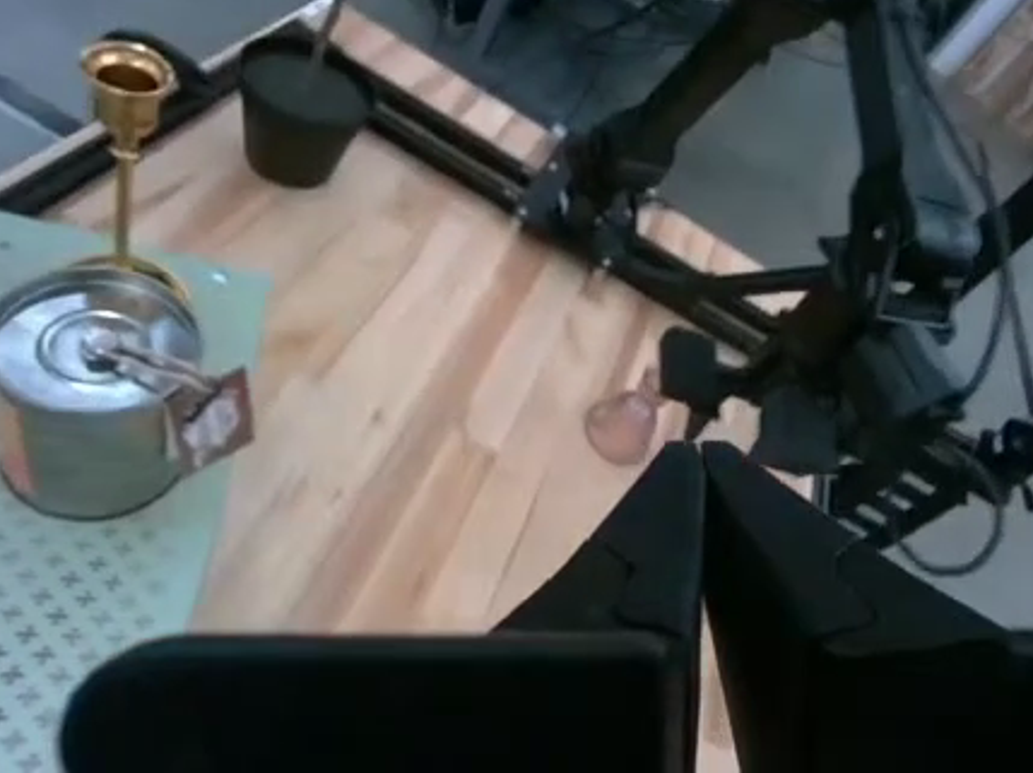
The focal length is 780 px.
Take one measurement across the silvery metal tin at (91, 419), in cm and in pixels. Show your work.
Physical size ~ 11.2 cm
Opposite edges: (91, 268), (91, 518)
Apparent size = 518 - 268 = 250 px
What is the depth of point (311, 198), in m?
0.777
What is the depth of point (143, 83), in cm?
30.4
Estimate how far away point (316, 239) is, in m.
0.744
